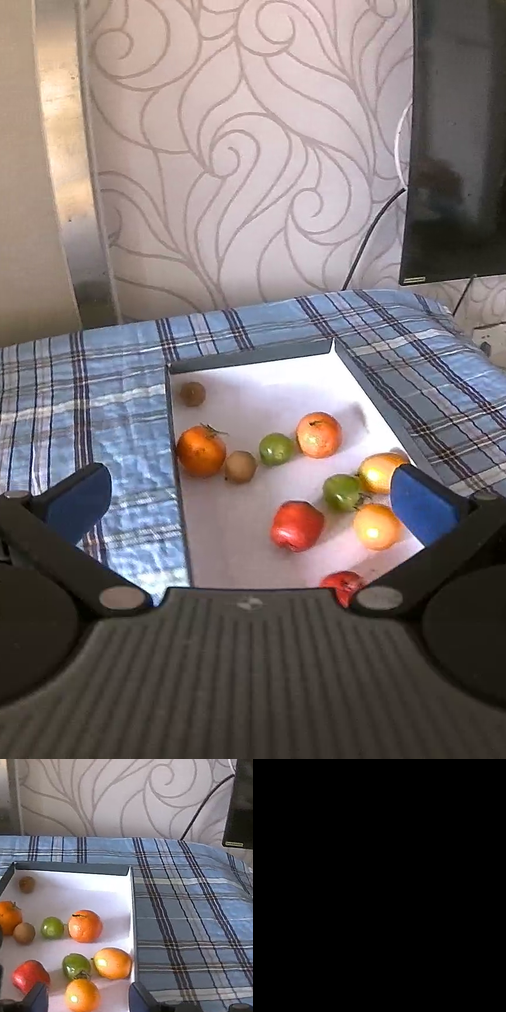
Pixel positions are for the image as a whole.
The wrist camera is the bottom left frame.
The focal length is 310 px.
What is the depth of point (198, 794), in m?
0.621
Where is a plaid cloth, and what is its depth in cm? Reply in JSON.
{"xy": [200, 924], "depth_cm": 38.2}
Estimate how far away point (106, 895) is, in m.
0.426
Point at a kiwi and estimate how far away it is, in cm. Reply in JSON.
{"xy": [24, 933], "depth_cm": 33.8}
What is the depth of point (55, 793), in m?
0.633
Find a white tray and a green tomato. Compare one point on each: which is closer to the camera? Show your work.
White tray: at (71, 868), depth ≈ 43.1 cm
Green tomato: at (76, 966), depth ≈ 29.1 cm
Compare the depths: 29.1 < 43.1
Closer: green tomato
